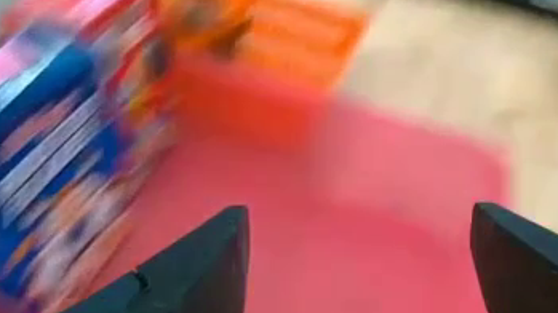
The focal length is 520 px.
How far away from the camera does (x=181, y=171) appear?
1.075ft

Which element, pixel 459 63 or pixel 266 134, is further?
pixel 459 63

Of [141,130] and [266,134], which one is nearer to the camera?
[141,130]

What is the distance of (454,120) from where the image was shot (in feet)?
1.272

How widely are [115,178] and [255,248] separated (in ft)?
0.286

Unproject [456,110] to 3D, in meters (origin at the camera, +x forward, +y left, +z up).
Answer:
(0.396, -0.139, 0.036)

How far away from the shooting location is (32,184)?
0.650ft

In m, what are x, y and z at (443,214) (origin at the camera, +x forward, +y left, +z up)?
(0.305, -0.098, -0.035)

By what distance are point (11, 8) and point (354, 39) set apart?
0.225 meters

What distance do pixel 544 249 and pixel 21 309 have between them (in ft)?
0.680

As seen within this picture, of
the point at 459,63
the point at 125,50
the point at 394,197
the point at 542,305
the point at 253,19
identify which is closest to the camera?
the point at 542,305

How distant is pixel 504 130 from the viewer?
0.385 m

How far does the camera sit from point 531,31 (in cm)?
49.7

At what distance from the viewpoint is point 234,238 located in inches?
3.57

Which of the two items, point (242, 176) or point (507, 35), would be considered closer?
point (242, 176)

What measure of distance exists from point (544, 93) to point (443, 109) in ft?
0.334

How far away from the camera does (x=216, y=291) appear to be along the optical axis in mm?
82

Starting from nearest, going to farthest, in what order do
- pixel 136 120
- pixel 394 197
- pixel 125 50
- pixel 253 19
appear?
pixel 125 50 → pixel 136 120 → pixel 394 197 → pixel 253 19

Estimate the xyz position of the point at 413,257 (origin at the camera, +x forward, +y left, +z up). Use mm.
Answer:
(297, -78, -58)

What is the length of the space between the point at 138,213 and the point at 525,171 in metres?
0.260

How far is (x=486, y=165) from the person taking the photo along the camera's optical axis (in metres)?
0.270

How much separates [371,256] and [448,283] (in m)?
0.045

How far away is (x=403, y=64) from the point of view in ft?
1.424
